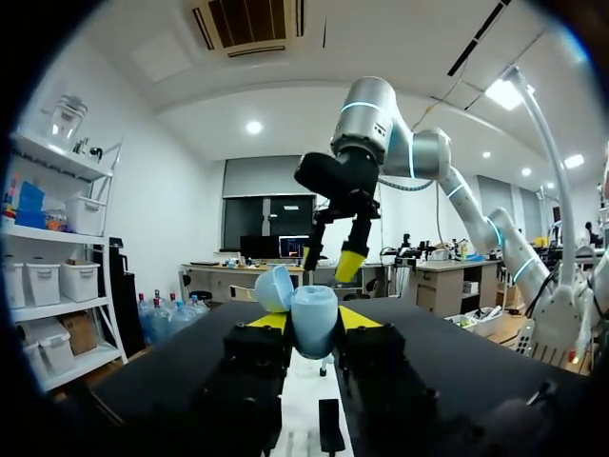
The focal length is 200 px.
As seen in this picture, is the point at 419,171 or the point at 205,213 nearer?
the point at 419,171

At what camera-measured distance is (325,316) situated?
0.108 meters

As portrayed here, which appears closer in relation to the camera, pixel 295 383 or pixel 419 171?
pixel 295 383

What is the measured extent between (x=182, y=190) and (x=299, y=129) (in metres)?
1.804

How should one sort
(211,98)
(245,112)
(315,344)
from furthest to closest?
1. (245,112)
2. (211,98)
3. (315,344)

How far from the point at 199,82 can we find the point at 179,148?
113.2cm

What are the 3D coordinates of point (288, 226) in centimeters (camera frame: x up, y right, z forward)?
(9.9, -39.2, 313.5)

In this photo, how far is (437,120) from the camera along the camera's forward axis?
1.806m

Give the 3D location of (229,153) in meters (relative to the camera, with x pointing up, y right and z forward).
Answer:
(1.262, -1.347, 2.841)

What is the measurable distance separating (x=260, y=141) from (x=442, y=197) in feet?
10.358

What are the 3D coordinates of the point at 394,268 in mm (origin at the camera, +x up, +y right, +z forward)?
(-468, 1060, 2457)

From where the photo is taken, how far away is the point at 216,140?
2387 mm

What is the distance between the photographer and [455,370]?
0.648 ft

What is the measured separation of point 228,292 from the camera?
2.762 meters

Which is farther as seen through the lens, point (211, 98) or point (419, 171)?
point (211, 98)

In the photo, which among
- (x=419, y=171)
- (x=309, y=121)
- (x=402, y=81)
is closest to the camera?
(x=419, y=171)

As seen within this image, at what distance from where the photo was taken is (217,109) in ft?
5.716

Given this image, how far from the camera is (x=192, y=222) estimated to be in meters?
2.591

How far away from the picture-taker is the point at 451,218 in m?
2.970

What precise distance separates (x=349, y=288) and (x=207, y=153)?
297.5cm

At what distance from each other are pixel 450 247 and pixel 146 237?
3.817 metres

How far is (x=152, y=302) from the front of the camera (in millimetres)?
1365

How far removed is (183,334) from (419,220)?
339.3cm
